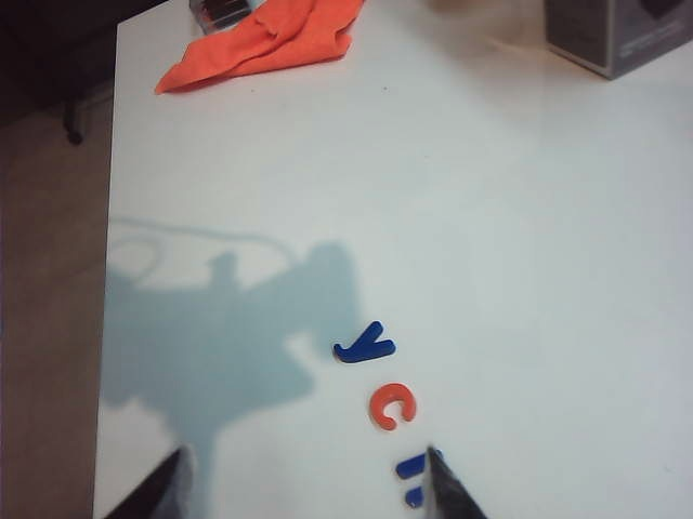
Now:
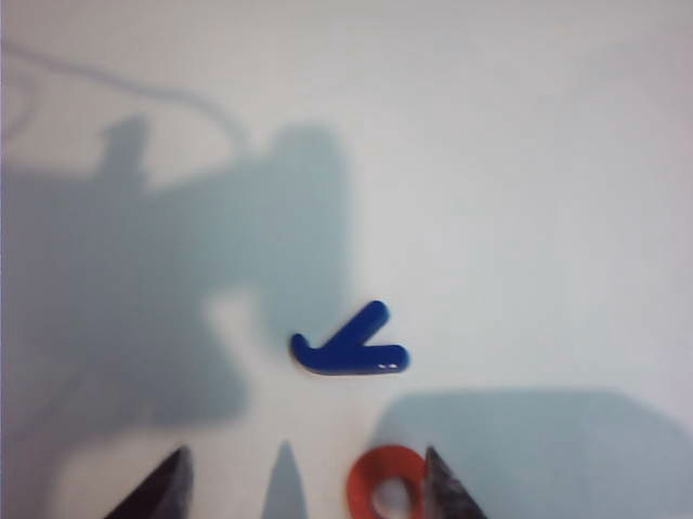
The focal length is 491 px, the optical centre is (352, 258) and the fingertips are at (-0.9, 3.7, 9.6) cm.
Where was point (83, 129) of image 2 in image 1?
[195, 262]
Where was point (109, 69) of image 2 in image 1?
[206, 228]
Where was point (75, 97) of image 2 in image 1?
[187, 246]
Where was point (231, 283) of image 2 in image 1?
[295, 329]
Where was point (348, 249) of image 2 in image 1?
[357, 299]
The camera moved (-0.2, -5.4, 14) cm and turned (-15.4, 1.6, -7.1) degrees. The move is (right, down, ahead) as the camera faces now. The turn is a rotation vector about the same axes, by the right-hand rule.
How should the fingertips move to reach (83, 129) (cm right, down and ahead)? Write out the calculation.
Same point in image 1: (195, 262)
Lens distortion: small
Without the rotation = (195, 262) rotated by (15.4, -1.6, 7.1) degrees = (182, 105)
Shift in x = 182 − 83 = 99 px
Pixels from centre = 182 − 352 = -170 px
Depth = (focal length × move right − pixels from centre × move ahead) / shift = (491 × (-0.2) − (-170) × 14) / 99 = (-98.2 − (-2380)) / 99 = 2281.8 / 99 = 23.0 cm
Right of the camera = (x − centre x) × depth / focal length = (83 − 352) × 23.0 / 491 = -12.6 cm
Down from the camera = (y − centre y) × depth / focal length = (129 − 258) × 23.0 / 491 = -6.0 cm
From the fingertips = (right, down, depth) − fingertips = (-12.6, -6.0, 23.0) − (-0.9, 3.7, 9.6) = (-11.7, -9.7, 13.4) cm
Between the fingers? no
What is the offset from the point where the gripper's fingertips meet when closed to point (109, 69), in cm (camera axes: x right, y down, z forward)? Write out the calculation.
Same point in image 1: (206, 228)
Lens distortion: small
Without the rotation = (206, 228) rotated by (15.4, -1.6, 7.1) degrees = (195, 69)
Shift in x = 195 − 109 = 86 px
Pixels from centre = 195 − 352 = -157 px
Depth = (focal length × move right − pixels from centre × move ahead) / shift = (491 × (-0.2) − (-157) × 14) / 86 = (-98.2 − (-2198)) / 86 = 2099.8 / 86 = 24.4 cm
Right of the camera = (x − centre x) × depth / focal length = (109 − 352) × 24.4 / 491 = -12.1 cm
Down from the camera = (y − centre y) × depth / focal length = (69 − 258) × 24.4 / 491 = -9.4 cm
From the fingertips = (right, down, depth) − fingertips = (-12.1, -9.4, 24.4) − (-0.9, 3.7, 9.6) = (-11.2, -13.1, 14.8) cm
Between the fingers? no
